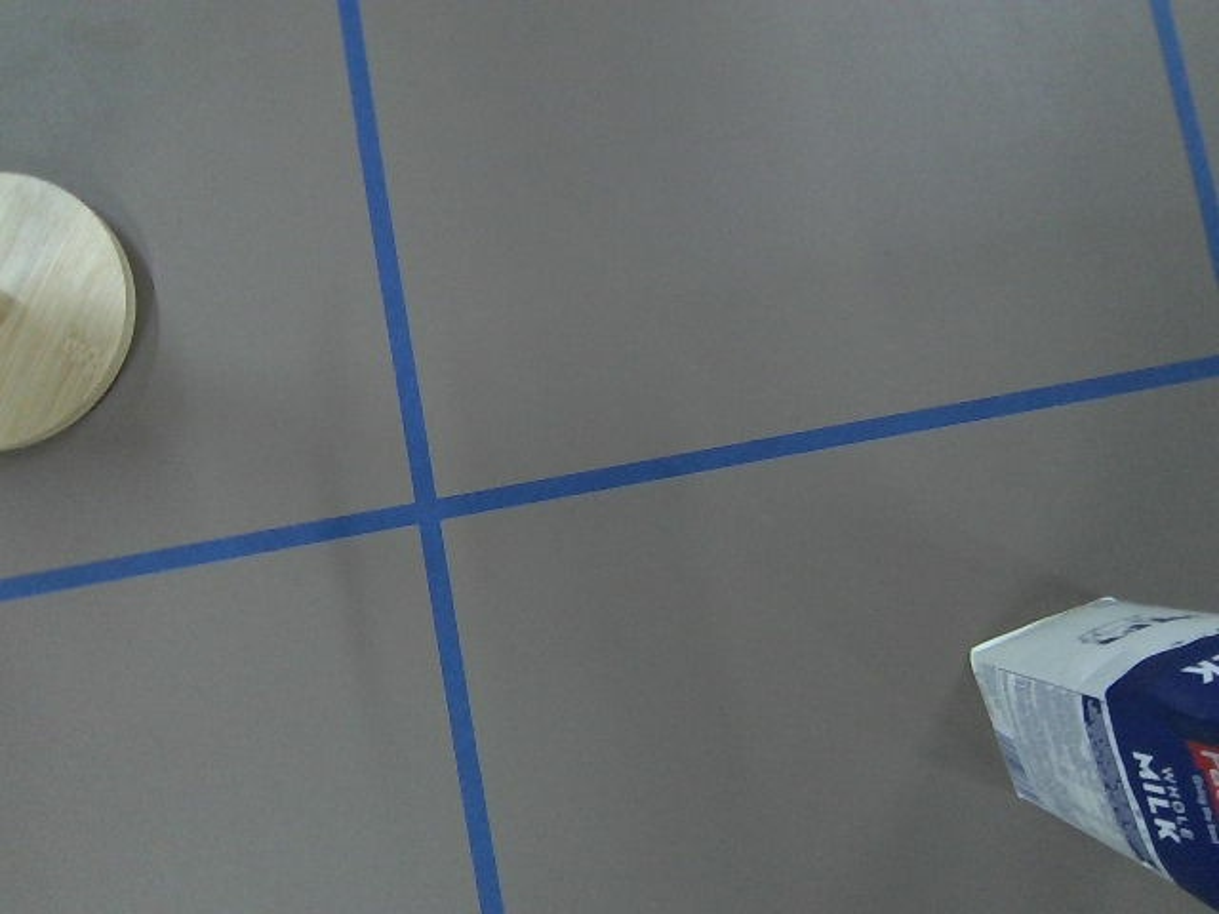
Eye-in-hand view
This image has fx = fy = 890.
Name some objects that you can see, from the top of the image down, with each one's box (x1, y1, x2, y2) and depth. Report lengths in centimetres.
- round wooden lid: [0, 173, 135, 451]; 40.5 cm
- milk carton: [971, 598, 1219, 908]; 31.1 cm

